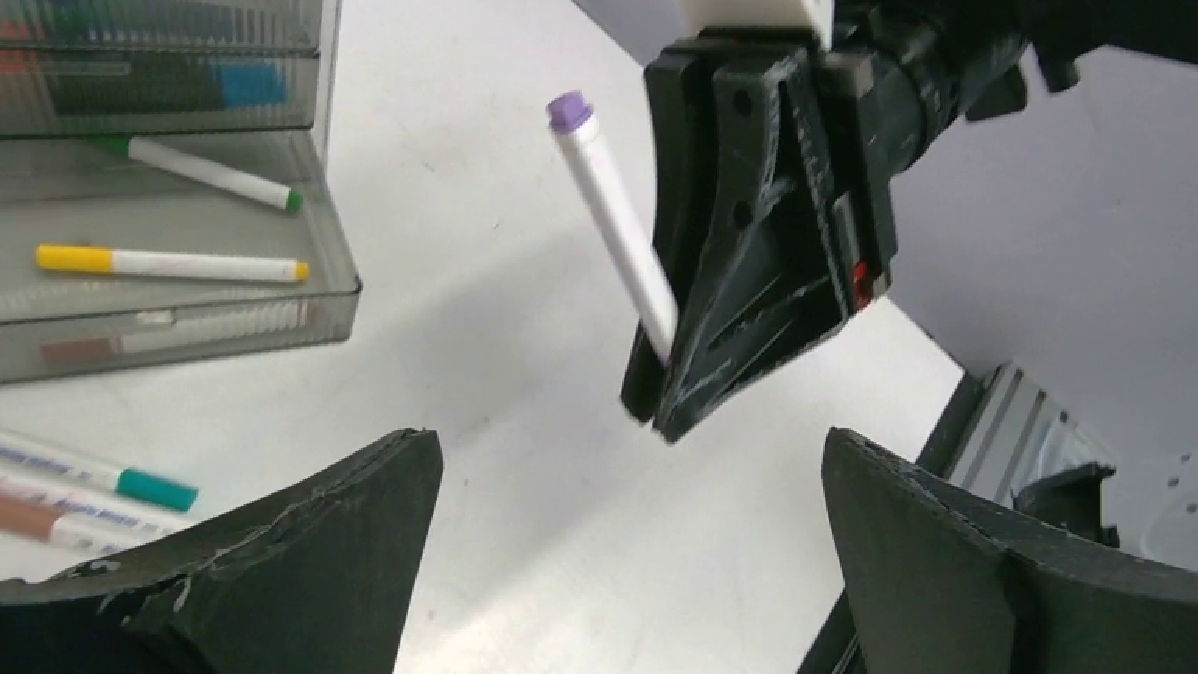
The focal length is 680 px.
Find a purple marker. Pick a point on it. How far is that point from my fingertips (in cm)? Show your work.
Where the fingertips would meet: pixel (628, 445), depth ~ 14.9 cm
Purple marker: pixel (577, 129), depth ~ 18.7 cm
Ahead = object depth - fingertip depth = 18.7 - 14.9 = 3.8 cm
Right of the fingertips ~ -1.4 cm
Down from the fingertips ~ -8.3 cm
Distance = sqrt(ahead**2 + right**2 + down**2) = sqrt(3.8**2 + (-1.4)**2 + (-8.3)**2) = 9.2 cm
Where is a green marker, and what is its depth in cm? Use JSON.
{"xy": [206, 172], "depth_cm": 39.4}
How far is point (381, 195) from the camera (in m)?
0.459
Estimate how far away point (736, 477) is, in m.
0.461
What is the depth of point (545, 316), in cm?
46.3
